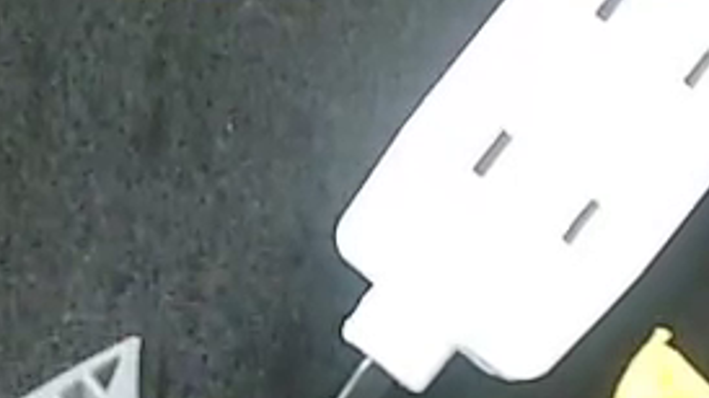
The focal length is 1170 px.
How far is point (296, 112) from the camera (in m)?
0.15
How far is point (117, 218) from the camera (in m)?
0.15
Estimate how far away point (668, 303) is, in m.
0.15
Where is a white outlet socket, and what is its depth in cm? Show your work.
Location: (570, 182)
Opposite edges: (438, 80), (658, 255)
Size in pixels = √((658 − 438)² + (255 − 80)²) = 281 px
True size ≈ 3.0 cm
Distance = focal length × true size / size in pixels = 1170 × 3.0 / 281 = 12.5 cm
